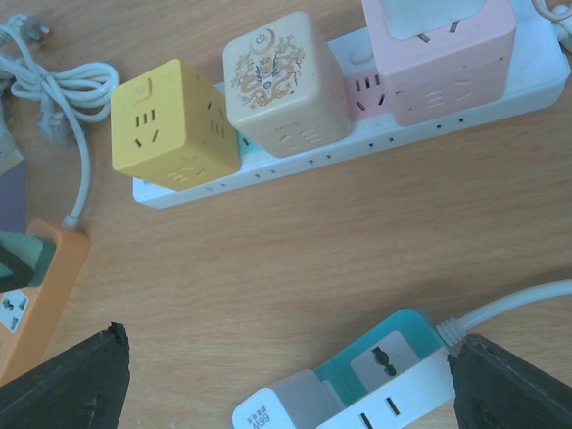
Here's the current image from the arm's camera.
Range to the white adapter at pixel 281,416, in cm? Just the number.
17.1
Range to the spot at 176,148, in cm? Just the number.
22.1
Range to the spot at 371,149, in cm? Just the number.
25.5
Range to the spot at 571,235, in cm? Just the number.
20.7
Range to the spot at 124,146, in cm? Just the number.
23.8
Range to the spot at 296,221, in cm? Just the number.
27.7
